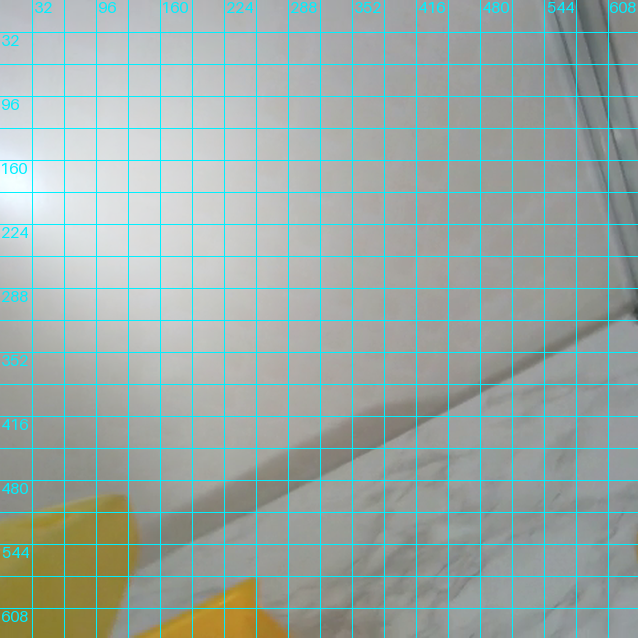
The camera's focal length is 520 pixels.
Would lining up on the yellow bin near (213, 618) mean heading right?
no
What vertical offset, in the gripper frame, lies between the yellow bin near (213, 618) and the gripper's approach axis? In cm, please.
26.7 centimeters down
